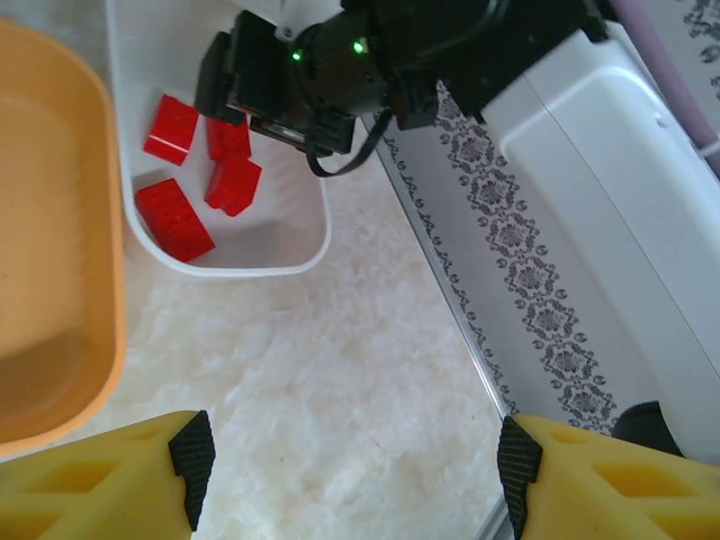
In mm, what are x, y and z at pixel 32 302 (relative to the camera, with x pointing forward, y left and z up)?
(282, 206, -18)

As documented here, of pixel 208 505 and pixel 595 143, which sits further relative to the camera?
pixel 208 505

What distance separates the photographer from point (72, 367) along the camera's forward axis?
0.933 ft

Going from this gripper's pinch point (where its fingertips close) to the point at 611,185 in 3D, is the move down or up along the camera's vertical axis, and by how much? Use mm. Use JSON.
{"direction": "up", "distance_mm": 69}

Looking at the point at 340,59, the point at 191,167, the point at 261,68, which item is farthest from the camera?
the point at 191,167

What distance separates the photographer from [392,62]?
0.203m

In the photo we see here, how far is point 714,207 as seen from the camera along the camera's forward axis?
159 mm

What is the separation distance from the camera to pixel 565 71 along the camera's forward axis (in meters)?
0.163

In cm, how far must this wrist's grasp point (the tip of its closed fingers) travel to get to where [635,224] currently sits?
14.3

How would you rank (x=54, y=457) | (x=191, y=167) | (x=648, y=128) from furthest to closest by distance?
(x=191, y=167) → (x=648, y=128) → (x=54, y=457)

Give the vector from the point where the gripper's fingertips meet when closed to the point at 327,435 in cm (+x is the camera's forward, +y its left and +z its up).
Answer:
(30.4, 2.3, -11.2)

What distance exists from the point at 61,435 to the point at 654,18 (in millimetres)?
553

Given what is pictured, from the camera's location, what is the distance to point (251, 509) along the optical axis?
13.33 inches

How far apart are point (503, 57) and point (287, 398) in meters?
0.307

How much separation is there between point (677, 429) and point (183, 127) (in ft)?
1.243

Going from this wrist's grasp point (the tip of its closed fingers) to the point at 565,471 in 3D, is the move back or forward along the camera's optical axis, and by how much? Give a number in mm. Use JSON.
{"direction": "back", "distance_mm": 27}

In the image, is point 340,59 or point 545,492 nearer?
point 545,492

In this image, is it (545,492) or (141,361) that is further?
(141,361)

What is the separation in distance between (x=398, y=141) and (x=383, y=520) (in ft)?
1.535

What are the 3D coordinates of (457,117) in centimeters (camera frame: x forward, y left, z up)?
(55.3, -13.1, 19.6)

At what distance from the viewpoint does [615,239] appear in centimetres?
17.6

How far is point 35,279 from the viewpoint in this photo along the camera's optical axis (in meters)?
0.286

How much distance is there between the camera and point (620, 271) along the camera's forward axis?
0.179 meters

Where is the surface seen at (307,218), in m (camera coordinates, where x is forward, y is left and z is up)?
(0.389, 0.039, 0.048)

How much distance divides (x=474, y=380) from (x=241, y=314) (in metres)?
0.316

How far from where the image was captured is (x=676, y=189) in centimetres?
15.9

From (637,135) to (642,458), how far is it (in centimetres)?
13.3
